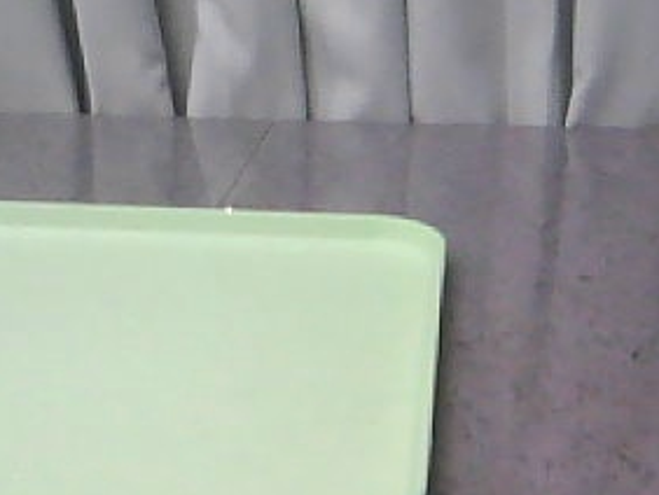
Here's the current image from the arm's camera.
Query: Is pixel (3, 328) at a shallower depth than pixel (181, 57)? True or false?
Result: True
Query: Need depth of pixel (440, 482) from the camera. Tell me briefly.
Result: 334mm from the camera.
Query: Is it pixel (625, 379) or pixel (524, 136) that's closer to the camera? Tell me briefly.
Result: Pixel (625, 379) is nearer the lens.
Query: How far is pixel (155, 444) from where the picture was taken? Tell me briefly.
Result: It's roughly 352mm from the lens.
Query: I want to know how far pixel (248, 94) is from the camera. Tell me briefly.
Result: That's 773mm.
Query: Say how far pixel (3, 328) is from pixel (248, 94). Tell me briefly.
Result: Straight line: 372mm.
